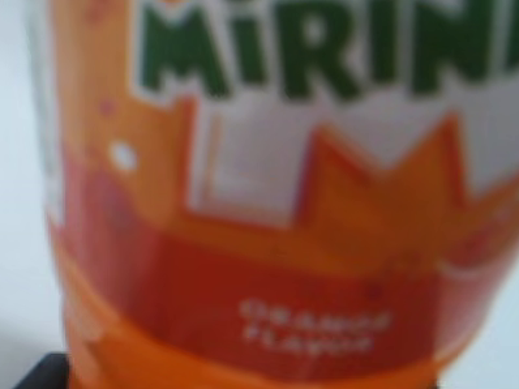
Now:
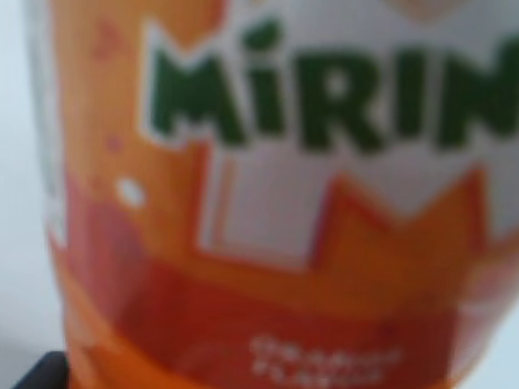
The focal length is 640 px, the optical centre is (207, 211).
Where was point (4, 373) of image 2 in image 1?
[5, 368]
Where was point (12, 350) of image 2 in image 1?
[13, 345]
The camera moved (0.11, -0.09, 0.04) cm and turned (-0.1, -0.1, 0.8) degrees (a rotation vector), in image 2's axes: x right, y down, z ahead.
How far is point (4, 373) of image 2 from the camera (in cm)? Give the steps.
Same point in image 1: (5, 368)
Lens distortion: small
With the camera's turn undone = (5, 368) rotated by (0.1, 0.1, -0.8) degrees = (9, 370)
Parallax in x = 9 − 4 = 5 px, too small to triangulate
Estimated depth ≈ 17.5 cm
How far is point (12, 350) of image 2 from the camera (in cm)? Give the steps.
Same point in image 1: (13, 345)
Lens distortion: small
With the camera's turn undone = (13, 345) rotated by (0.1, 0.1, -0.8) degrees = (16, 346)
Parallax in x = 16 − 12 = 4 px, too small to triangulate
Estimated depth ≈ 18.0 cm
